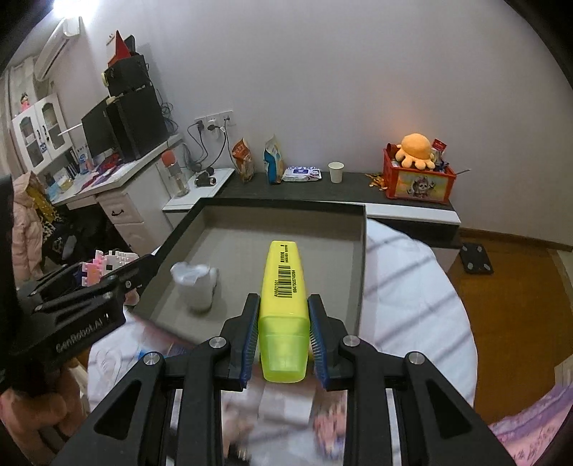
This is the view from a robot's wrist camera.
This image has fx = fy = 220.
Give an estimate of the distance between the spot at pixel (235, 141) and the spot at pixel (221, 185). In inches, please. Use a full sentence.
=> Measured in 3D, the distance from the spot at pixel (235, 141) to the spot at pixel (221, 185) is 10.5 in.
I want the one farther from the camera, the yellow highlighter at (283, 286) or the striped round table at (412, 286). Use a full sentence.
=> Looking at the yellow highlighter at (283, 286) and the striped round table at (412, 286), the one further back is the striped round table.
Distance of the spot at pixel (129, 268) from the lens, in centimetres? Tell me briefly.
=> The spot at pixel (129, 268) sits 12.8 cm from the camera.
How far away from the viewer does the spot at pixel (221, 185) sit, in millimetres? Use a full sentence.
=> In this image, the depth of the spot at pixel (221, 185) is roughly 1111 mm.
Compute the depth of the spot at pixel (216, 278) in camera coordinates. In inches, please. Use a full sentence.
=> The spot at pixel (216, 278) has a depth from the camera of 11.7 in.
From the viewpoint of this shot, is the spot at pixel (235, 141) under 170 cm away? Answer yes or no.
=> yes
